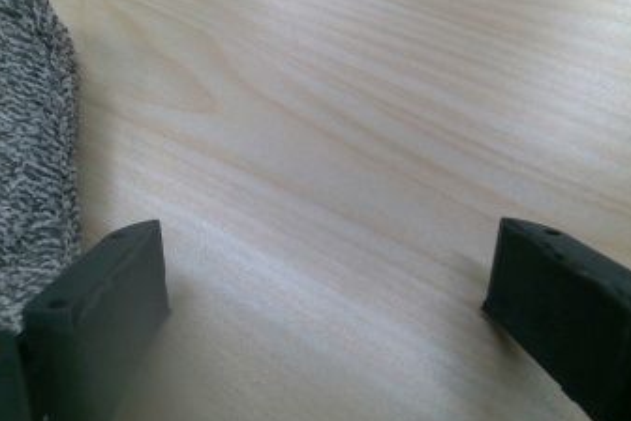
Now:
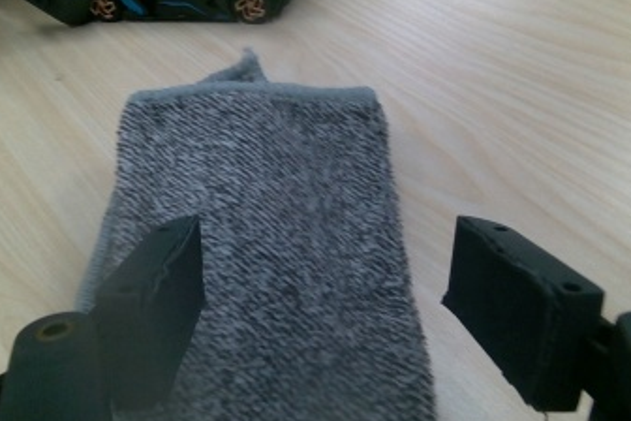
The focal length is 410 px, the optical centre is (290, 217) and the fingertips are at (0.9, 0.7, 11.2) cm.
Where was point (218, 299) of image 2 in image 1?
out of view
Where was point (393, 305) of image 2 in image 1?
[40, 252]
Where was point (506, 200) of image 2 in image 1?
[243, 105]
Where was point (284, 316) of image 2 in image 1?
out of view
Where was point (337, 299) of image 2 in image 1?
out of view
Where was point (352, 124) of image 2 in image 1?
[0, 27]
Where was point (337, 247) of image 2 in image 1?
out of view
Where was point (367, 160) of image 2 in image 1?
[22, 71]
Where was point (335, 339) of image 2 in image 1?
out of view
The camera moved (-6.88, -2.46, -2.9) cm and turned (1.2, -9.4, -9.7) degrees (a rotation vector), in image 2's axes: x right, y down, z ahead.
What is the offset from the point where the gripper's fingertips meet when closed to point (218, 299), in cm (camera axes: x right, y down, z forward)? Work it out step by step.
In image 1: out of view, so can't triangulate
Depth by eye ≈ 11.3 cm
Right of the camera = (x - centre x) × depth / focal length = (218 - 290) × 11.3 / 410 = -2.0 cm
Down from the camera = (y - centre y) × depth / focal length = (299 - 217) × 11.3 / 410 = 2.3 cm
Offset = (right, down, depth) - fingertips = (-2.0, 2.3, 11.3) - (0.9, 0.7, 11.2) = (-2.9, 1.6, 0.1) cm
Would the fingertips close on that exact spot? maybe
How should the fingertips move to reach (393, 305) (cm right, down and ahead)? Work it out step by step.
In image 1: (40, 252)
Lens distortion: small
Corrected for the turn = (40, 252) rotated by (-1.2, 9.4, 9.7) degrees = (121, 224)
Disparity in x = 121 - 393 = -272 px
Pixels from centre = 121 - 290 = -169 px
Depth = (focal length × move right - pixels from centre × move ahead) / disparity = (410 × (-6.88) - (-169) × (-2.9)) / (-272) = (-2820.8 - 490.1) / (-272) = -3310.9 / (-272) = 12.2 cm
Right of the camera = (x - centre x) × depth / focal length = (393 - 290) × 12.2 / 410 = 3.1 cm
Down from the camera = (y - centre y) × depth / focal length = (305 - 217) × 12.2 / 410 = 2.6 cm
Offset = (right, down, depth) - fingertips = (3.1, 2.6, 12.2) - (0.9, 0.7, 11.2) = (2.2, 1.9, 1.0) cm
Would the fingertips close on that exact spot? no
